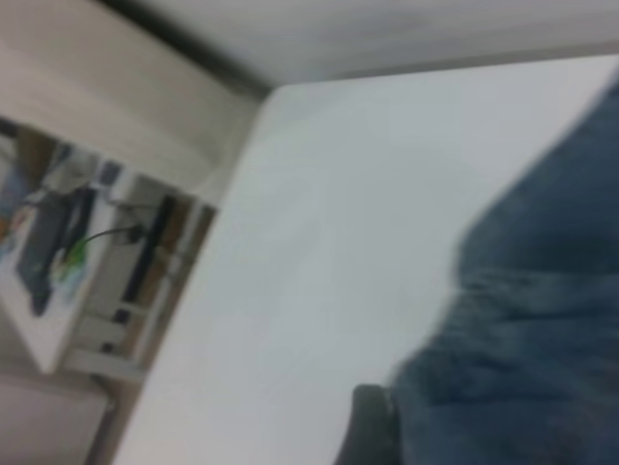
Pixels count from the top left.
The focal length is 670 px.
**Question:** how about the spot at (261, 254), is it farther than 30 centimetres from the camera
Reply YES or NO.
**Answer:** YES.

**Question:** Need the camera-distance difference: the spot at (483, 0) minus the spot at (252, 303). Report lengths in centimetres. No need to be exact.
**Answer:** -9 centimetres.

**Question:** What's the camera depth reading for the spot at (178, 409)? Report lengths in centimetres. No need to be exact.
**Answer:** 64 centimetres.

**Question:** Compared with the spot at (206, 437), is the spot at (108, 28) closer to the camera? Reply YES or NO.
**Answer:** NO.

